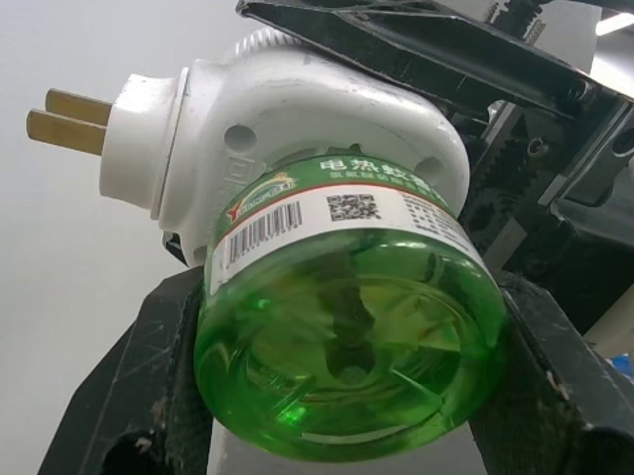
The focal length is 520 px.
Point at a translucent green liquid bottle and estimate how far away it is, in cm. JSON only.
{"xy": [353, 312], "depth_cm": 6.7}
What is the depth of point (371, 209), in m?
0.067
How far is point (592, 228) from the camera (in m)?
0.105
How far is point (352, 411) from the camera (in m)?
0.077
